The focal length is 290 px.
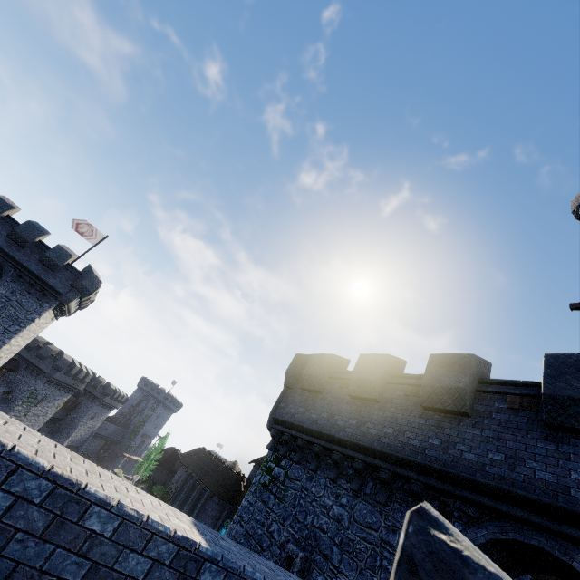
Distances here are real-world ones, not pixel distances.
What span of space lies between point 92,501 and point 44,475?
0.53 m

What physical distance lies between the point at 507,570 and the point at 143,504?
8.73 m

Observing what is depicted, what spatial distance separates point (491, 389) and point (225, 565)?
7.86 meters

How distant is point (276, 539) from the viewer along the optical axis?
32.1ft

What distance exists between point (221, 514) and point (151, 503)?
4449 cm

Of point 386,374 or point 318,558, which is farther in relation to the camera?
point 386,374

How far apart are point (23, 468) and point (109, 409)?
2946 inches

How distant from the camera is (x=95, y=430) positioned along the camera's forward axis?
6284 cm

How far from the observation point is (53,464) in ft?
9.29

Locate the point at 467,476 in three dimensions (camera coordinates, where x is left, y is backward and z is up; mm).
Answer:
(-4300, -7039, -4520)

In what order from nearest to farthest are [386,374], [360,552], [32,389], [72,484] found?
1. [72,484]
2. [360,552]
3. [386,374]
4. [32,389]

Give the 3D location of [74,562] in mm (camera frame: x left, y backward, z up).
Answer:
(2038, -2746, -2579)

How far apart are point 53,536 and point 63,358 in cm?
4944

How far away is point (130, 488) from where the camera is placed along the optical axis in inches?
145

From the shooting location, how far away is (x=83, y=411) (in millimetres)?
56031

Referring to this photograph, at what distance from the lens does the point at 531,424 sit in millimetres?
6969

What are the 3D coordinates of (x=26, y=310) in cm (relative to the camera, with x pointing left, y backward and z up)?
(1990, -2192, -154)

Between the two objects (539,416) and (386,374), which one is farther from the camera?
(386,374)

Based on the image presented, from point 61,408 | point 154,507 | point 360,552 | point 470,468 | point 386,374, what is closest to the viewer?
point 154,507

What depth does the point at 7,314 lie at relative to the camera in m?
21.3

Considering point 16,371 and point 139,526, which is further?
point 16,371

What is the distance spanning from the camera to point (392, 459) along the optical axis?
8641 mm

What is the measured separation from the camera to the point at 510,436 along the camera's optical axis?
23.2 feet
